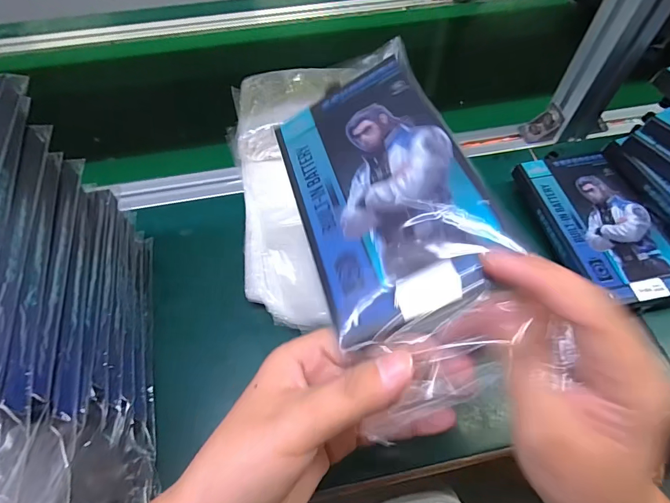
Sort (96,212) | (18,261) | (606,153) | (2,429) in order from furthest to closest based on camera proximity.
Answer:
(606,153)
(96,212)
(18,261)
(2,429)

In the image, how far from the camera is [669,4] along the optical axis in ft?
1.132

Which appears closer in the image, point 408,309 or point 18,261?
point 408,309

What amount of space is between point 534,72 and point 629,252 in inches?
19.75

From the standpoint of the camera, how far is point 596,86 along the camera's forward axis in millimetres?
412

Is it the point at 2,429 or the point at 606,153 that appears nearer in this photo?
the point at 2,429

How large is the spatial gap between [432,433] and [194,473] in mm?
120

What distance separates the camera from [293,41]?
667 mm

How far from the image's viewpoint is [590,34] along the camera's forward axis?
1.285 feet

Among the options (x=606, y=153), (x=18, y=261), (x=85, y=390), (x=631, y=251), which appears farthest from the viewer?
(x=606, y=153)

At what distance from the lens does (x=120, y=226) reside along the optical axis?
0.333m

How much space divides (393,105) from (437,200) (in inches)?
2.93

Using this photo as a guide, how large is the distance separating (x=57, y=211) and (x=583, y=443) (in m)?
0.310

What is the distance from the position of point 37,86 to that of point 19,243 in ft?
0.954

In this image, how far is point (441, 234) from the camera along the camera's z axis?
190mm

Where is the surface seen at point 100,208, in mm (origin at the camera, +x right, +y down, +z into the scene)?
(-182, -33, 305)

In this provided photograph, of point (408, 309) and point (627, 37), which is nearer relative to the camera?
point (408, 309)

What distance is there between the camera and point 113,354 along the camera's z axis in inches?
10.78

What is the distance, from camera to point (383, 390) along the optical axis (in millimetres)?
163

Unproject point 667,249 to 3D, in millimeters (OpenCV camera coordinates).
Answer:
(296, -2, 350)

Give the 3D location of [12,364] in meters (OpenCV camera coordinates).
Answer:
(-0.153, 0.054, 0.187)

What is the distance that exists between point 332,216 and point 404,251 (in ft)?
0.161

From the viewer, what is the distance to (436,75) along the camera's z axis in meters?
0.777
